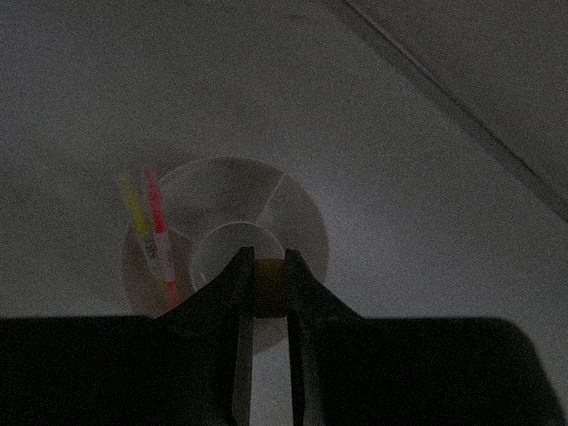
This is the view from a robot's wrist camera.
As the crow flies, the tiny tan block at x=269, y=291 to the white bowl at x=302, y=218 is 0.154 meters.
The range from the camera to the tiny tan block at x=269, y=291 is 0.124 meters.
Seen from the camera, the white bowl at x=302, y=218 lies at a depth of 0.274 meters.
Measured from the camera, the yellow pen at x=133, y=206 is 0.210 meters away.
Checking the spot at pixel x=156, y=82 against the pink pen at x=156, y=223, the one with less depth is the pink pen at x=156, y=223.
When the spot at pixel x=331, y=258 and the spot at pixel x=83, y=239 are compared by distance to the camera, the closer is the spot at pixel x=83, y=239.
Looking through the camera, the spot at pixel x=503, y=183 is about 0.442 meters away.
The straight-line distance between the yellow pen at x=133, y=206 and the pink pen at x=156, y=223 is 0.017 meters.
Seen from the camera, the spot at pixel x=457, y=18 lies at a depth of 0.319 meters.
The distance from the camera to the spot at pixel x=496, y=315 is 0.459 meters.
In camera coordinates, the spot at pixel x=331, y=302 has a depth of 0.087 meters.
